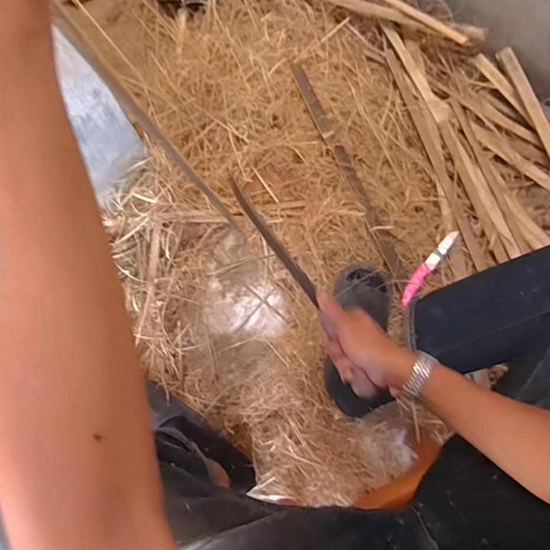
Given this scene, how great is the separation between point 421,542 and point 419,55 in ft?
3.029

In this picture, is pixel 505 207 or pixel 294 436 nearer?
pixel 294 436

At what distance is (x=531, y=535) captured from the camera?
42.3 centimetres

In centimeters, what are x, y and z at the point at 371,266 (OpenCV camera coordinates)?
(20.5, -1.9, 84.4)

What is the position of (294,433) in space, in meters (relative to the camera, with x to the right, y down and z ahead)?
(0.037, 0.298, 0.745)

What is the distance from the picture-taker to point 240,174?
85.7 cm

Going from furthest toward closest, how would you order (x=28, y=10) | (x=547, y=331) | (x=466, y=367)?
(x=466, y=367) > (x=547, y=331) > (x=28, y=10)

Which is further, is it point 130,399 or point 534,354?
point 534,354

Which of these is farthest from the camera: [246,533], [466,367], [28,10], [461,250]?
[461,250]

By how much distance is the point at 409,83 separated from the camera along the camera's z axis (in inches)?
34.58

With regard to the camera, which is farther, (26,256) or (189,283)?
(189,283)

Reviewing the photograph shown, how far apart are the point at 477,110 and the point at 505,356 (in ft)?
1.941

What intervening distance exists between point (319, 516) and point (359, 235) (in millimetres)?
541

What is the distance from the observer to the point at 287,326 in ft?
2.676

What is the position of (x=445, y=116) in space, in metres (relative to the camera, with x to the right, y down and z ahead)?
(0.369, -0.345, 0.865)

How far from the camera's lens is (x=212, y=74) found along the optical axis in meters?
0.828

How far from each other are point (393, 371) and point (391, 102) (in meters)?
0.621

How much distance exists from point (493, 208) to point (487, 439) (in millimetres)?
560

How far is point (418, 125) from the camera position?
2.836 ft

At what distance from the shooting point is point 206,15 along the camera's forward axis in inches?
35.70

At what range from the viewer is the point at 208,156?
0.865 metres

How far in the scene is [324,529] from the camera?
44.3 centimetres

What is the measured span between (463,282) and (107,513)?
63.4 cm
